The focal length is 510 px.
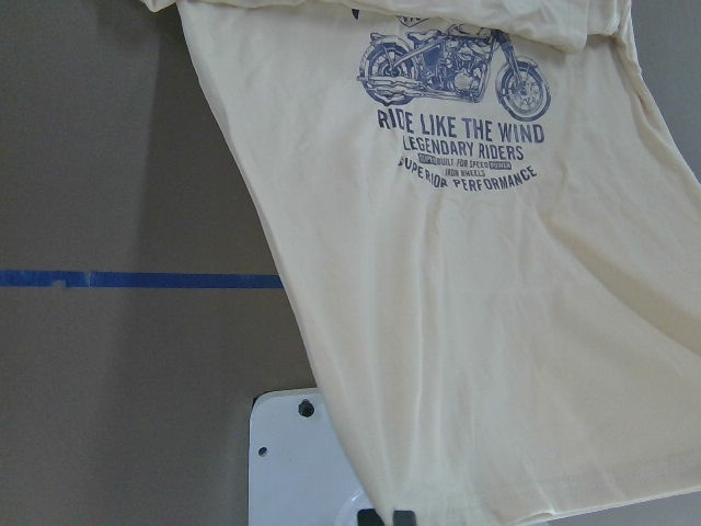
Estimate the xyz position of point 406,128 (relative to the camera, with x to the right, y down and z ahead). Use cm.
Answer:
(4.3, -10.5, 39.0)

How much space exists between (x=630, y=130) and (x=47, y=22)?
1.544 feet

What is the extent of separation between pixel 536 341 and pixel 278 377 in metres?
0.194

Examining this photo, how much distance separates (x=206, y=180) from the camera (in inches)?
13.65

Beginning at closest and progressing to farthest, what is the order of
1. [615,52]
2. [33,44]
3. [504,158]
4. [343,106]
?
1. [33,44]
2. [343,106]
3. [504,158]
4. [615,52]

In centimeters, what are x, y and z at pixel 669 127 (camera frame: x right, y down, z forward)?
(31.0, -13.4, 49.3)

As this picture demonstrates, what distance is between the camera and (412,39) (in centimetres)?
38.2

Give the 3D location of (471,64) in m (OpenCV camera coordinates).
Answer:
(0.095, -0.159, 0.402)

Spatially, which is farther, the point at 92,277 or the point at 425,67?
the point at 425,67

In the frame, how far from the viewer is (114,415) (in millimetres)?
335

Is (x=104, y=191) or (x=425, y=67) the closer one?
(x=104, y=191)

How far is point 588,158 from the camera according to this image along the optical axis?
1.474 feet

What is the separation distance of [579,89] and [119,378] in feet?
1.428

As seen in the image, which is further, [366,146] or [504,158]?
[504,158]

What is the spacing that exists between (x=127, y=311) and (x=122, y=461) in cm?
10.1

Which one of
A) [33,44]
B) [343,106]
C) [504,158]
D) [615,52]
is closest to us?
[33,44]

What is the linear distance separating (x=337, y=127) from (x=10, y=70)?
206 millimetres

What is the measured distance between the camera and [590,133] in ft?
1.489

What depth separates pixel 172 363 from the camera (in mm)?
345

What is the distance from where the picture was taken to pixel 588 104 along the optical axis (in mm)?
452

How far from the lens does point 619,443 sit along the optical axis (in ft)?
1.125

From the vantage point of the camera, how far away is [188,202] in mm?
345

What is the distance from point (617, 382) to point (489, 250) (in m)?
0.133
